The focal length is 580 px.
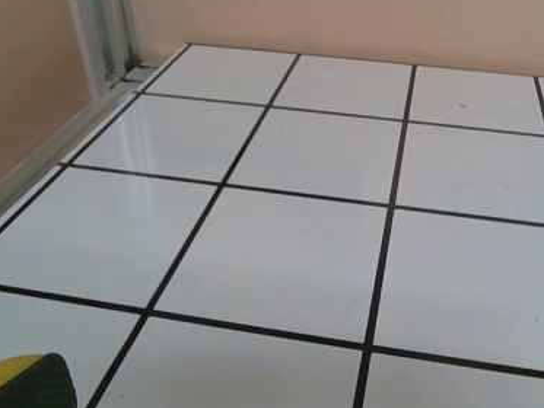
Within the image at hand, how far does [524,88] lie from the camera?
43.0cm

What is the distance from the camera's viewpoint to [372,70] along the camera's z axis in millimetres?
463

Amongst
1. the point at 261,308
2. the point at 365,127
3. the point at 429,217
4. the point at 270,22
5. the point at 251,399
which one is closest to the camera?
the point at 251,399

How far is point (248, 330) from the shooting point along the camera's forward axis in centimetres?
25.7

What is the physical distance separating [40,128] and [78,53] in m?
0.08

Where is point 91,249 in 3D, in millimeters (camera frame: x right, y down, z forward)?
(-90, 23, 304)

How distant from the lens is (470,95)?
425mm

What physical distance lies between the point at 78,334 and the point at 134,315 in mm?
24

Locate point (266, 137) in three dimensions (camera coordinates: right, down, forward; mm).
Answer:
(-3, -44, 386)

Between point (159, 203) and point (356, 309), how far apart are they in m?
0.13

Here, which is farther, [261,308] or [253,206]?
[253,206]

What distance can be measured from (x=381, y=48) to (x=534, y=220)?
0.23 meters

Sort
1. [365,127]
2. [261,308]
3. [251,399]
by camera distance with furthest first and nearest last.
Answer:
1. [365,127]
2. [261,308]
3. [251,399]

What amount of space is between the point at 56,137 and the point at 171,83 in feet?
0.30

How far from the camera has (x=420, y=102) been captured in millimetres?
417

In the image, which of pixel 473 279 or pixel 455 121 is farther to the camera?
pixel 455 121

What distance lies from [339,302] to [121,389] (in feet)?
0.32

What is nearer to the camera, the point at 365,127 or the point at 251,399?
the point at 251,399

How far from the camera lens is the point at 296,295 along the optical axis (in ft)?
0.89

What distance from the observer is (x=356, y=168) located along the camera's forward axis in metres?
0.35

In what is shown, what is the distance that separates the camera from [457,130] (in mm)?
384

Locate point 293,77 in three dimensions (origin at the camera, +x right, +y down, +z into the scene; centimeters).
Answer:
(1.8, -10.1, 45.7)

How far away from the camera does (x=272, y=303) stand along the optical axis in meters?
0.27
